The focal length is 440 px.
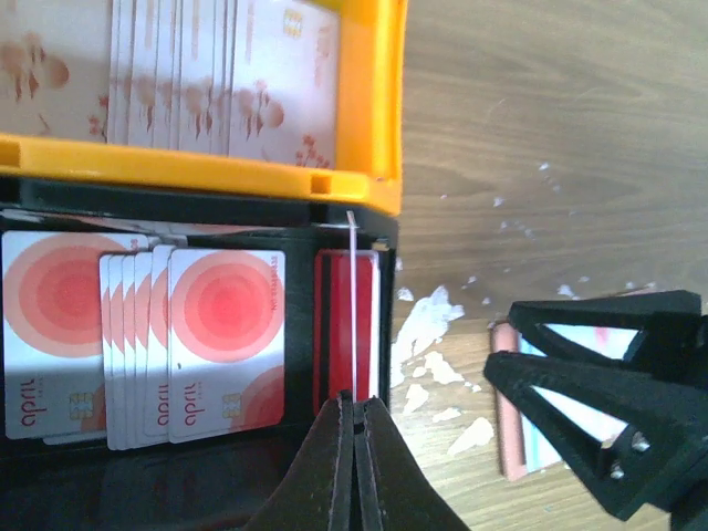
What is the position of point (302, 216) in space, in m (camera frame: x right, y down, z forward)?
(-0.017, -0.018, 0.148)

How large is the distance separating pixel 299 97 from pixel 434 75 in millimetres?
92

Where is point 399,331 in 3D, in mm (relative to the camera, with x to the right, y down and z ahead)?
(28, 35, 252)

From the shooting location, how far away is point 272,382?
0.713ft

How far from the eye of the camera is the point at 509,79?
27.4 cm

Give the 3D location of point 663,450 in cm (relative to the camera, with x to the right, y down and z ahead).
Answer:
(10.9, 6.3, 15.1)

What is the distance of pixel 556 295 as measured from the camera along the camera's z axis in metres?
0.30

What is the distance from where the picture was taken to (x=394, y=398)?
25.3 centimetres

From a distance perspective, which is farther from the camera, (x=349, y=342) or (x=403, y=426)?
(x=403, y=426)

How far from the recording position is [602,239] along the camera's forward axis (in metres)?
0.31

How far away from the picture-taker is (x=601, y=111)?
306 millimetres

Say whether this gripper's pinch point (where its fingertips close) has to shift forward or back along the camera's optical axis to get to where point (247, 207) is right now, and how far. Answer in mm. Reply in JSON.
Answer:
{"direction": "forward", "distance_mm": 45}

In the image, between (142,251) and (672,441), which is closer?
(672,441)

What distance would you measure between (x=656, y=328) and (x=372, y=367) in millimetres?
128

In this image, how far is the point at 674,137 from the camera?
336 millimetres

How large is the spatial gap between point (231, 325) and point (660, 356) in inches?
7.83

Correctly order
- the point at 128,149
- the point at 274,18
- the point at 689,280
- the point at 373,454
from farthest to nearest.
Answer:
the point at 689,280 → the point at 274,18 → the point at 128,149 → the point at 373,454

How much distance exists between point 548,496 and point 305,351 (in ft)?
0.71

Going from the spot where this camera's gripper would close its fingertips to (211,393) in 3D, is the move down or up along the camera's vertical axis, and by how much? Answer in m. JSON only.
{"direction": "down", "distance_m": 0.024}

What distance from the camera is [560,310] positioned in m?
0.21

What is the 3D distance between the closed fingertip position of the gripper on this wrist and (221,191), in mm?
85

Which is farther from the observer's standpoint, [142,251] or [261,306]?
[261,306]

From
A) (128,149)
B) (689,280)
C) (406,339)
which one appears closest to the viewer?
(128,149)

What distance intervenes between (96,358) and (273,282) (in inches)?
3.29

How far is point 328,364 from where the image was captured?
0.21 m

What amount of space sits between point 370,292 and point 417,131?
0.12m

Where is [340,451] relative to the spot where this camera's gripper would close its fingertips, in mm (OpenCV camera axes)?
(-3, -4, -24)
